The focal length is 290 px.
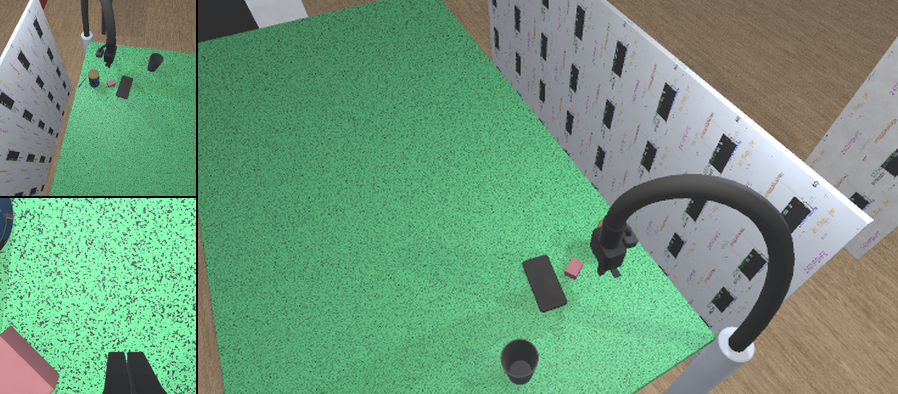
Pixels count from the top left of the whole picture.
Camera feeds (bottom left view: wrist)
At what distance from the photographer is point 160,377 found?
0.21m

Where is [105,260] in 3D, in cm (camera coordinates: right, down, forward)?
(0.5, -2.4, 19.6)

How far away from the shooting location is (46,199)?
18.8cm

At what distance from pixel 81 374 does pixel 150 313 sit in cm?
6.8

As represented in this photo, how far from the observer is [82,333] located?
20.7cm

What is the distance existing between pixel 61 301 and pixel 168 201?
0.322 ft

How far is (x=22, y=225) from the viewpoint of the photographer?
192 mm

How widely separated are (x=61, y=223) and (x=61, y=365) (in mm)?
100

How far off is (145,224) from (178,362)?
10.2 cm

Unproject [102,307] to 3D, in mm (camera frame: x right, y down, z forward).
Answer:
(3, 8, 203)

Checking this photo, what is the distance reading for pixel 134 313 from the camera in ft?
0.67

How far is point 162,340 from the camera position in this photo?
207mm

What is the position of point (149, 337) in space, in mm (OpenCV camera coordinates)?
(37, 30, 207)

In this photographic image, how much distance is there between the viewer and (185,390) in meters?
0.21

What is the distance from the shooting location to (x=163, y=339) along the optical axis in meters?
0.21

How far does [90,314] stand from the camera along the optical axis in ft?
0.67
